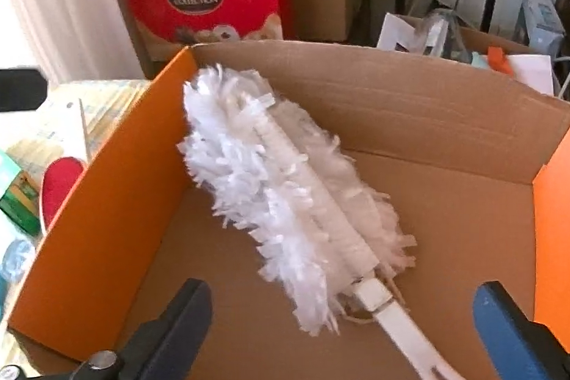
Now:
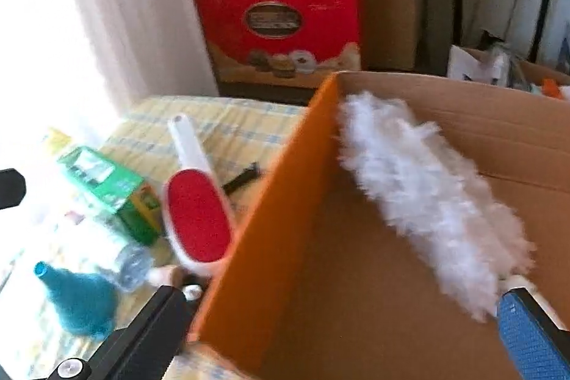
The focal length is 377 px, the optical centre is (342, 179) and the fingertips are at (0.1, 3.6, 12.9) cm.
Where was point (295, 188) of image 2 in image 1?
[125, 174]
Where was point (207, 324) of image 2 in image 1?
[18, 313]
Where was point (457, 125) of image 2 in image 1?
[324, 96]
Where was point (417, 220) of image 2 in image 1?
[240, 210]
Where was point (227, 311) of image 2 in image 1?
[44, 301]
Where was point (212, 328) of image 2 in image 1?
[25, 318]
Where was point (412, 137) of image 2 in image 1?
[254, 113]
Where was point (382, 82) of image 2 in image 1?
[237, 51]
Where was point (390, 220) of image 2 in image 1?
[215, 210]
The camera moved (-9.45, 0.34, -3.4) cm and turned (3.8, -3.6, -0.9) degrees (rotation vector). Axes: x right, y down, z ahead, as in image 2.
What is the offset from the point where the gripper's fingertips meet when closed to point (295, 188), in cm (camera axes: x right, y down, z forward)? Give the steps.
In image 1: (125, 174)
Lens distortion: too large to triangulate
Depth by eye ≈ 26.5 cm
Right of the camera = (x − centre x) × depth ÷ focal length = (295 − 342) × 26.5 ÷ 377 = -3.3 cm
Down from the camera = (y − centre y) × depth ÷ focal length = (188 − 179) × 26.5 ÷ 377 = 0.6 cm
Offset = (right, down, depth) − fingertips = (-3.3, 0.6, 26.5) − (0.1, 3.6, 12.9) = (-3.4, -3.0, 13.6) cm
Between the fingers? no
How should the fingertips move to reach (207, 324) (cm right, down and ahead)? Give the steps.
In image 1: (18, 313)
Lens distortion: too large to triangulate
Depth by eye ≈ 17.4 cm
Right of the camera ≈ -6.9 cm
Down from the camera ≈ 7.4 cm
Offset = (right, down, depth) − fingertips = (-6.9, 7.4, 17.4) − (0.1, 3.6, 12.9) = (-7.0, 3.8, 4.5) cm
Between the fingers? no
